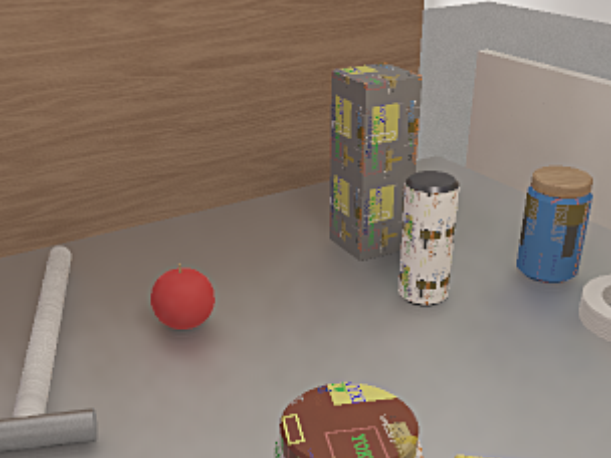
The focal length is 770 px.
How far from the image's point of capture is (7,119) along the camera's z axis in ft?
3.085

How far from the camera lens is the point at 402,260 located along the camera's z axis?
2.638ft

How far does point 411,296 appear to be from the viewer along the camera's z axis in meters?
0.808

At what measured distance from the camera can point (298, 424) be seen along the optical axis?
40.9cm

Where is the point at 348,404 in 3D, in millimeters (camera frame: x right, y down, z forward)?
(24, 99, 425)

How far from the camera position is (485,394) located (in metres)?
0.670

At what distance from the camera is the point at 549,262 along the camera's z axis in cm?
84.0

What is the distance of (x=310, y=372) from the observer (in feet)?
2.300

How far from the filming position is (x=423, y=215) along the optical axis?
2.513 feet

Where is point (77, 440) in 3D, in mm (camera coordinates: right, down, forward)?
(-183, 170, 601)

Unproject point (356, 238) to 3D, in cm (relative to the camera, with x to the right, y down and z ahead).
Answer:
(6.0, 1.1, 90.1)

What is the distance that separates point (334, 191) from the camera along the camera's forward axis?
92.6cm
